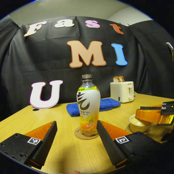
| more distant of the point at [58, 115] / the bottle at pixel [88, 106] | The point at [58, 115]. |
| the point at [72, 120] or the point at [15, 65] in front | The point at [72, 120]. |
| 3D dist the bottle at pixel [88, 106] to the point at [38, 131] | 12.2cm. |
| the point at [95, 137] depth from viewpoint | 18.6cm. |
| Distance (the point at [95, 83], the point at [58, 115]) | 47.4cm. |
